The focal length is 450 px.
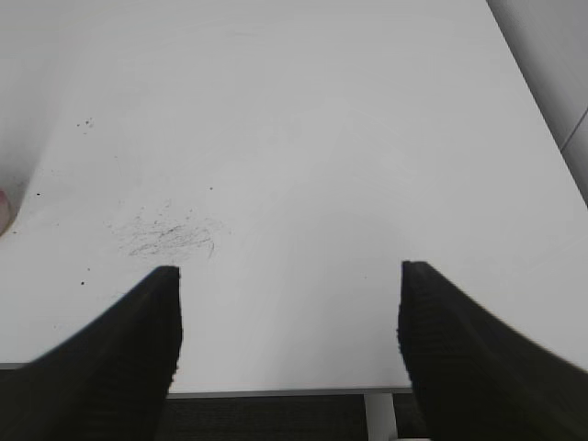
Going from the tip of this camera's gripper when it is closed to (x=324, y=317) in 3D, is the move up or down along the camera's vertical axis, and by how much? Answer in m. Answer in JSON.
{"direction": "down", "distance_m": 0.065}

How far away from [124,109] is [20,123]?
110 millimetres

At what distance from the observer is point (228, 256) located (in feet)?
1.286

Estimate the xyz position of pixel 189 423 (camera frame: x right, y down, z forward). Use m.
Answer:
(-0.271, 0.558, 1.155)

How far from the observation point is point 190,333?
1.158ft

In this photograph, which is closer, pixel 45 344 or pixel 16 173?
pixel 45 344

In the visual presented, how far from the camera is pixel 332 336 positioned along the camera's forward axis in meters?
0.349

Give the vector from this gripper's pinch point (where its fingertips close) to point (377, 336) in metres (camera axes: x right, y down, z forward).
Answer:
(0.063, 0.077, 0.227)

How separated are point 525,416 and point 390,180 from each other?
0.384 metres

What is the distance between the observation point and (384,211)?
416 millimetres

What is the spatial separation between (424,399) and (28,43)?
0.648 m

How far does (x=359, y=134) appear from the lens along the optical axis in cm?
47.3

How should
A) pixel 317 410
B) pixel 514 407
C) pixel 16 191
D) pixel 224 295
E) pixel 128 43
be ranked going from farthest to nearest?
pixel 317 410
pixel 128 43
pixel 16 191
pixel 224 295
pixel 514 407

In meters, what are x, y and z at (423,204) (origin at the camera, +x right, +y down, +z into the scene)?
(0.118, 0.001, 0.420)

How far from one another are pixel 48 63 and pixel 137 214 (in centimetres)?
27.0

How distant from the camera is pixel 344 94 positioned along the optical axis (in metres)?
0.510

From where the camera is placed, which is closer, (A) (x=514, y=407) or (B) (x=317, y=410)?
(A) (x=514, y=407)

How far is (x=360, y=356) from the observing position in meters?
0.340

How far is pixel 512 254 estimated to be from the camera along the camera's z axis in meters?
0.388

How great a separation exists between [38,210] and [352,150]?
30.7 centimetres

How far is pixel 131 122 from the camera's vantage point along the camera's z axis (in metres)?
0.491

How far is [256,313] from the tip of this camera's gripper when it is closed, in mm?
250

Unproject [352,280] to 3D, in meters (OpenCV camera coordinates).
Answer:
(0.047, 0.065, 0.376)

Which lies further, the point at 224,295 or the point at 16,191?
the point at 16,191

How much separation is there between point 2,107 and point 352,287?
43.7cm

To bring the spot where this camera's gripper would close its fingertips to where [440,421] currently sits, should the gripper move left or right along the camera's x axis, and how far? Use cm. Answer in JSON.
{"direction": "right", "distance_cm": 3.1}

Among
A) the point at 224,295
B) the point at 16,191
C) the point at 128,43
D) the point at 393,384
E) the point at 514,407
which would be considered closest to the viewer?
the point at 514,407
